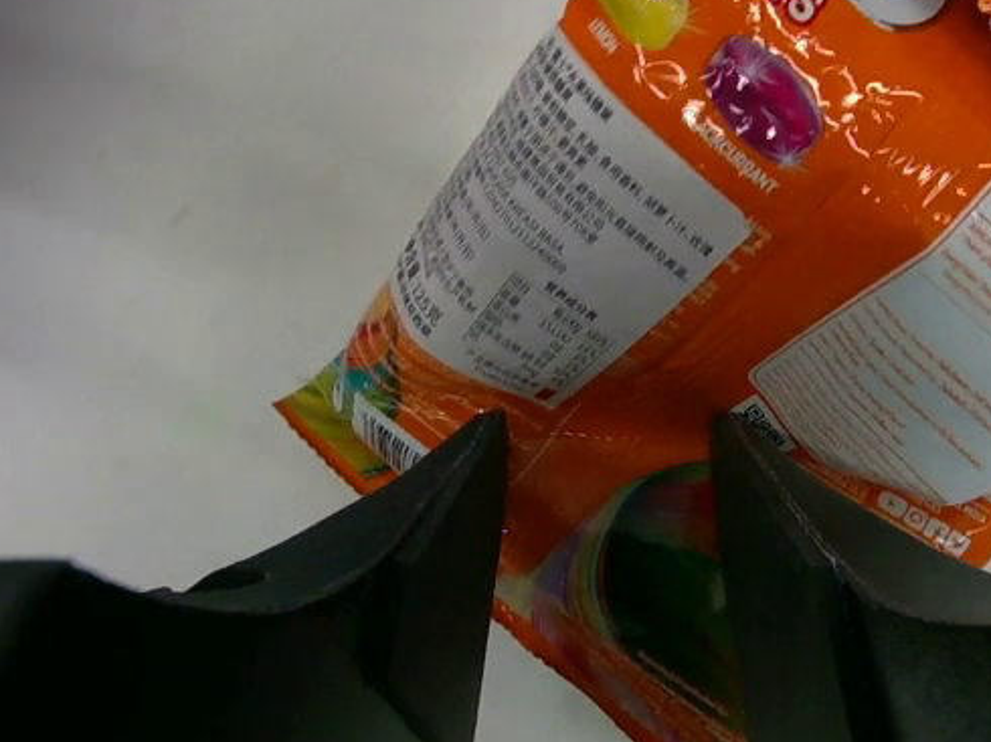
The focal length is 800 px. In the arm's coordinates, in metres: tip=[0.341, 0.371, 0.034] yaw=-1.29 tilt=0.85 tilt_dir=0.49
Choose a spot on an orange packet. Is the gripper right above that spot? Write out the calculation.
Orange packet: at (807, 178)
Where the gripper would land: (607, 433)
Offset right in the image ~ 0.037 m
Offset up in the image ~ 0.040 m
Image right, in the arm's axes = (cos(yaw), sin(yaw)) = (cos(-1.29), sin(-1.29)) = (0.277, -0.961)
Image up, in the arm's axes = (-sin(yaw), cos(yaw)) = (0.961, 0.277)
Move = offset right * image right + offset up * image up = 0.037 * (0.277, -0.961) + 0.040 * (0.961, 0.277) = (0.049, -0.024) m
New position = tip + move = (0.341, 0.371) + (0.049, -0.024) = (0.390, 0.347) m
Distance to move = sqrt(0.049**2 + (-0.024)**2) = 0.055 m
Lined up (within 0.02 m)? 0.055 >= 0.02, so no
